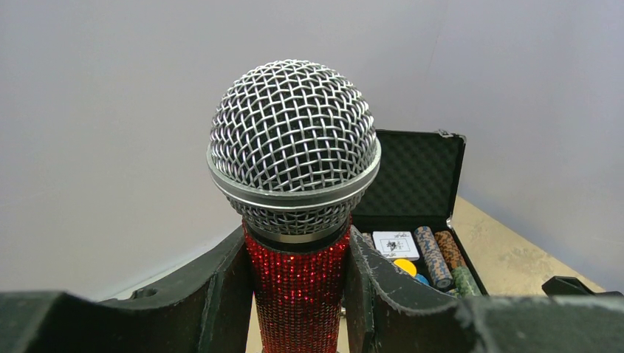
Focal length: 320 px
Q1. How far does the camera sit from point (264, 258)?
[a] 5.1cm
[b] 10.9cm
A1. [b]

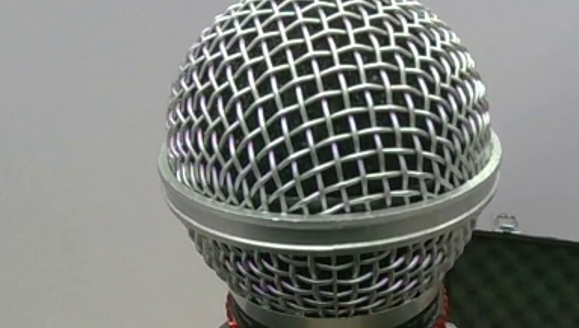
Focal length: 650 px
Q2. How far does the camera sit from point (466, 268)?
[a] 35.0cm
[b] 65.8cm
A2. [b]

